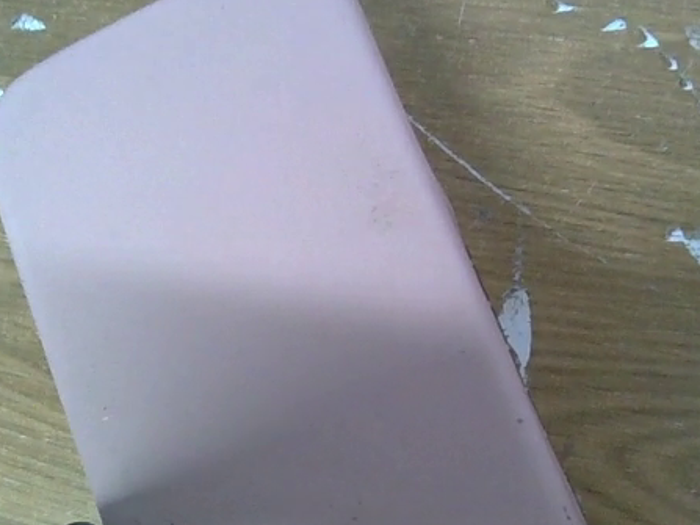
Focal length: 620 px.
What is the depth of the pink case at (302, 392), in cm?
9.4
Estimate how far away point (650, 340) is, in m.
0.11
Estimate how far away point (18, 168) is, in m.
0.10
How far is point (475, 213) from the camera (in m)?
0.12
